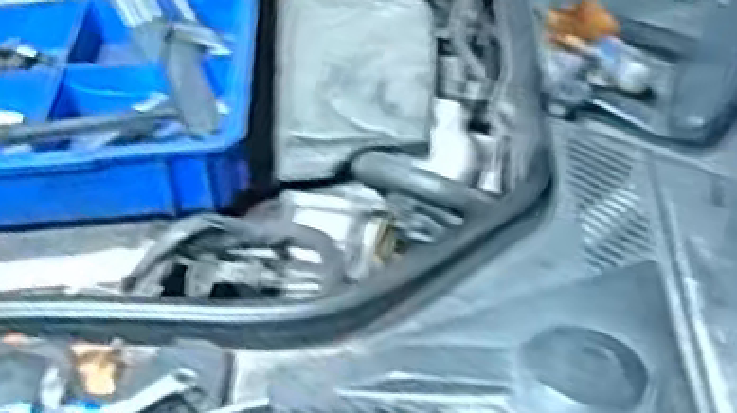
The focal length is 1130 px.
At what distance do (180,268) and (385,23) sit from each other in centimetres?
36.0

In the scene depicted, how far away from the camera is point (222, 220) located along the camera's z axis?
2.738ft

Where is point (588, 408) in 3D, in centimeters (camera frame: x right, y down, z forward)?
(12.7, 11.7, 66.7)

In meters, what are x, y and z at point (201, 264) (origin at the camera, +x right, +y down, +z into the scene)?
(-0.126, 0.044, 0.848)

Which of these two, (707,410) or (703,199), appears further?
(703,199)

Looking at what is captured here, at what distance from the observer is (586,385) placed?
67.8cm

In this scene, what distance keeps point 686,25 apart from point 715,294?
1.355 ft

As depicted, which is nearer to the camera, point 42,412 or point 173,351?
point 42,412

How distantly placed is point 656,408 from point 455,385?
116mm

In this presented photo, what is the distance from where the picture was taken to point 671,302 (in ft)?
2.496

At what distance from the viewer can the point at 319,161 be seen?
3.012 feet

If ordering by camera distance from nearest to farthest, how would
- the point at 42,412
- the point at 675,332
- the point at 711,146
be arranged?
the point at 42,412
the point at 675,332
the point at 711,146

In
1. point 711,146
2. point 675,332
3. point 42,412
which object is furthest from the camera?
point 711,146

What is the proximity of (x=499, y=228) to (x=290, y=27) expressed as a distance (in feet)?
1.304

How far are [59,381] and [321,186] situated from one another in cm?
31.5

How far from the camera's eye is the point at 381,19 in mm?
1094

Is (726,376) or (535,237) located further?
(535,237)

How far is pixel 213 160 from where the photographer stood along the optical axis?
2.754 feet

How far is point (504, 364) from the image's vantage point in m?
0.690

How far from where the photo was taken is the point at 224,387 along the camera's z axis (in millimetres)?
709

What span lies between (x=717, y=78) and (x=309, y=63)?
0.357 metres

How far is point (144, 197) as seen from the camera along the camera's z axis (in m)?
0.844

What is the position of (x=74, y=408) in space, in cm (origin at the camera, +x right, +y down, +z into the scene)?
(-17.4, 12.0, 65.9)
